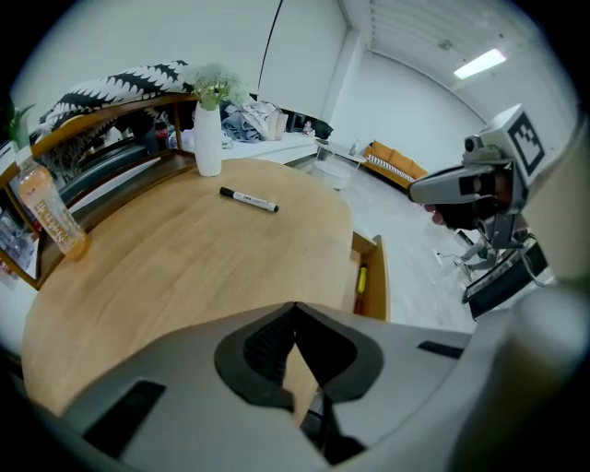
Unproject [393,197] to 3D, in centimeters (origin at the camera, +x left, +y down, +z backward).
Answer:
(-171.7, -64.9, -203.5)

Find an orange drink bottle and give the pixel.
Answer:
(51,217)

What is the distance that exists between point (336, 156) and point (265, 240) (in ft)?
11.649

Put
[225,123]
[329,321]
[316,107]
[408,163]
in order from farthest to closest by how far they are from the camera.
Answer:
[408,163] > [316,107] > [225,123] > [329,321]

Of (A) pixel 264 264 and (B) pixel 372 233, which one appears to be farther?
(B) pixel 372 233

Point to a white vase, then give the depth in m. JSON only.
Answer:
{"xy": [208, 137], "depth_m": 0.272}

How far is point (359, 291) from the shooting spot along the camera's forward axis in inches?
13.23

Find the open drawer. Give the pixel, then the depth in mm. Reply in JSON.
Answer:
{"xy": [377, 277], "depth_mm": 321}

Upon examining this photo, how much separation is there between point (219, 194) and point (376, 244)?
0.467 metres

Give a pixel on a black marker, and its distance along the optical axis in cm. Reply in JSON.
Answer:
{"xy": [248, 199], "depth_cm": 29.2}

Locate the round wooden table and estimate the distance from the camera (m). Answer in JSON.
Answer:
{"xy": [166, 266], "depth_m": 0.162}

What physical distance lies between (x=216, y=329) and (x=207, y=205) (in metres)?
0.276

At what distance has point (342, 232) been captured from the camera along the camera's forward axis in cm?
31.0

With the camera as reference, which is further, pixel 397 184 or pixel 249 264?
pixel 397 184

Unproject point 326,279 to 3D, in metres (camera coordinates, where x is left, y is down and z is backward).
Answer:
(-0.056, 0.072, -0.217)

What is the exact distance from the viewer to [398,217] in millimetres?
1576

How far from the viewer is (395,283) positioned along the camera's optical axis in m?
0.845

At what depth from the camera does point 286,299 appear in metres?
0.181

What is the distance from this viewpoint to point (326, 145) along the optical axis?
1220mm

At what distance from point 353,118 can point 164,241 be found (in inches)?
148.22

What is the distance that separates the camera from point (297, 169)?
178.4 centimetres

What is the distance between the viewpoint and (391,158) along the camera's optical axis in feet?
7.901
